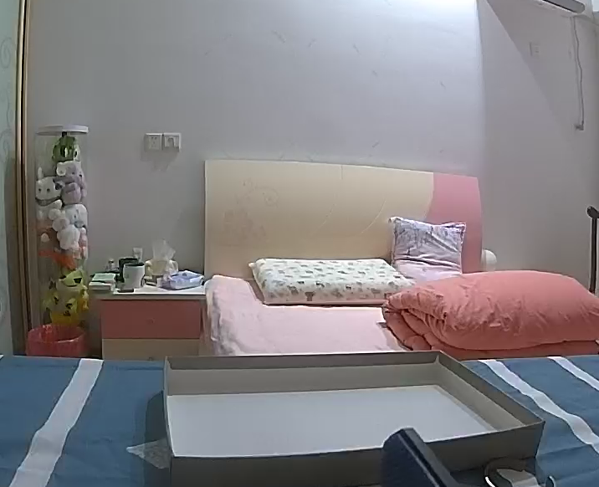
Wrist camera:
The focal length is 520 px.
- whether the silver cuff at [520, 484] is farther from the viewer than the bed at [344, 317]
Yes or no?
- no
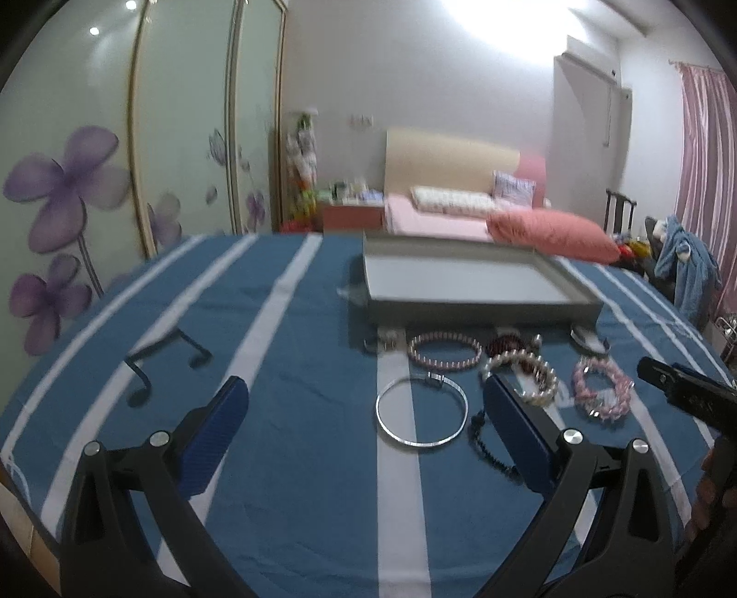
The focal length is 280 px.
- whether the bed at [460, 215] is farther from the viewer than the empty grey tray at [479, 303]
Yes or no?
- yes
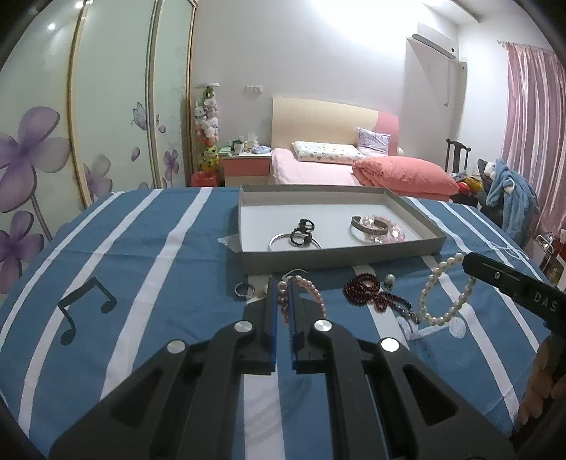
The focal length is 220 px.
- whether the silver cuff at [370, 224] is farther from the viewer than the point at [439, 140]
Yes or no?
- no
